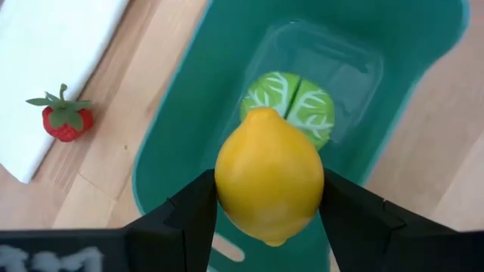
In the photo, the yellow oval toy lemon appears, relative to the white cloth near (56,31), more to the right.
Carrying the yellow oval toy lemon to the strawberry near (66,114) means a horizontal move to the left in the frame.
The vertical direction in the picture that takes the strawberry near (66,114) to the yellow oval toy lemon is down.
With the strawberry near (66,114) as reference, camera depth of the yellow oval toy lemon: closer.
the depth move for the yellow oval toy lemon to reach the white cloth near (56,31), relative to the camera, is farther
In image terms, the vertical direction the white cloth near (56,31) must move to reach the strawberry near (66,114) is down.
